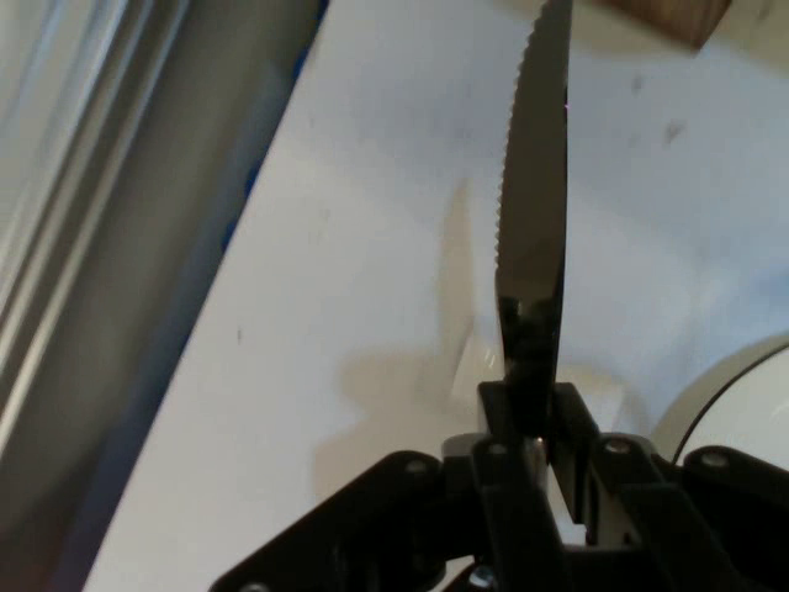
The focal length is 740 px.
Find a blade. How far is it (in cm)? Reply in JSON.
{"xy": [530, 271], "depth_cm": 15.9}
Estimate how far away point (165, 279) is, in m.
0.40
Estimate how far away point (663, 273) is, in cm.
33.2
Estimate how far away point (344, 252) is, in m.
0.38
